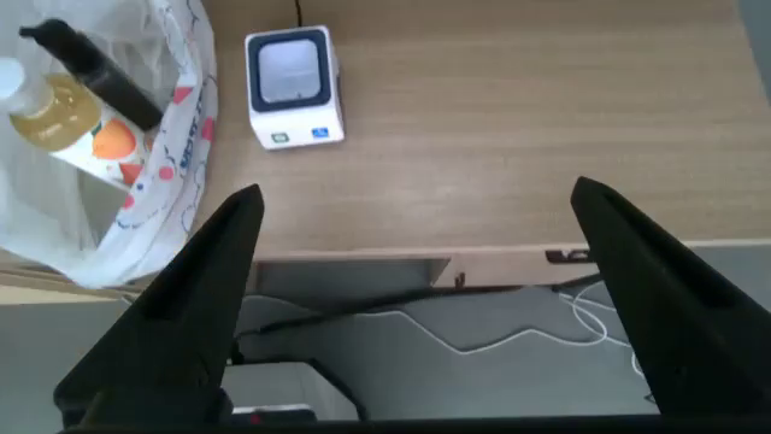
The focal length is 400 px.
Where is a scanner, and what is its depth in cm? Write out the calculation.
Location: (293, 83)
Edges: (288, 29), (299, 147)
Size in pixels = √((299 - 288)² + (147 - 29)²) = 119 px
Physical size ≈ 12.4 cm
Depth = focal length × physical size / size in pixels = 400 × 12.4 / 119 = 41.7 cm
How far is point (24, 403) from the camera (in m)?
1.067
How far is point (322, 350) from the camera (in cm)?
105.9
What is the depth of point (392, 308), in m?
1.088
